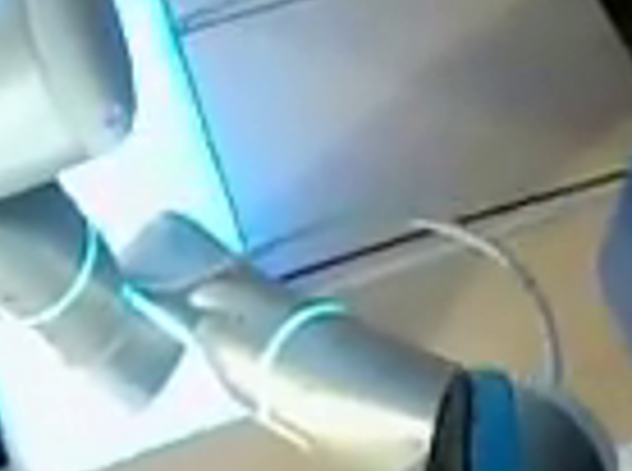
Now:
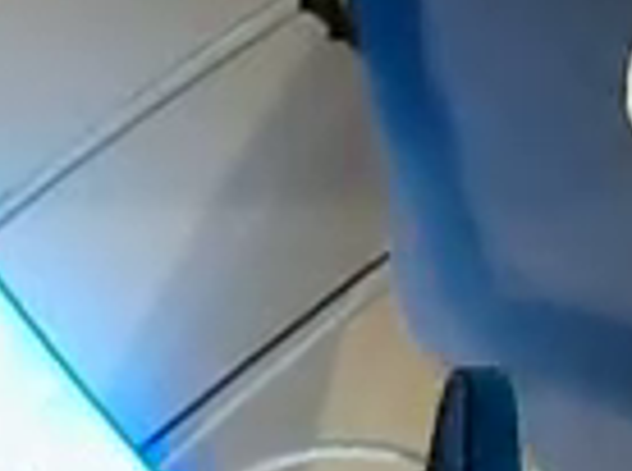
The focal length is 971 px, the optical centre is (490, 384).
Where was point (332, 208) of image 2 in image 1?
[525, 126]
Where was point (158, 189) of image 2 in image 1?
[367, 49]
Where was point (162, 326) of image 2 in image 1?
[326, 178]
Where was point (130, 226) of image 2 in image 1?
[329, 73]
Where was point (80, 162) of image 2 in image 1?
out of view
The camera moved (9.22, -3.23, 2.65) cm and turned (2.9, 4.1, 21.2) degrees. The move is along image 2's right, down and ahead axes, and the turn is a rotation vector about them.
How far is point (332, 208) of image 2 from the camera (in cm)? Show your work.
Match in image 1: (525, 126)
Lens distortion: too large to triangulate
Depth ≈ 237.9 cm
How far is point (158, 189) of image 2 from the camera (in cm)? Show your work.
Match in image 1: (367, 49)
Lens distortion: too large to triangulate
Depth ≈ 231.3 cm
